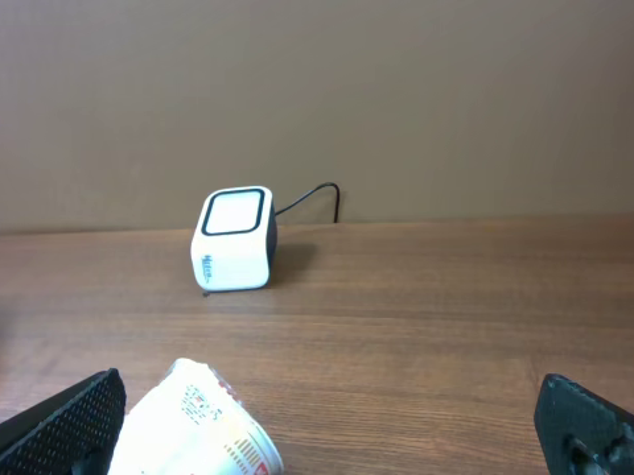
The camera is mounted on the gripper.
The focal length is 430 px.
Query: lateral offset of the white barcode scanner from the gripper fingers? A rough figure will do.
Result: 11 cm to the left
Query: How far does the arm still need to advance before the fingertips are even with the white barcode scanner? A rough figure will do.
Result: 37 cm
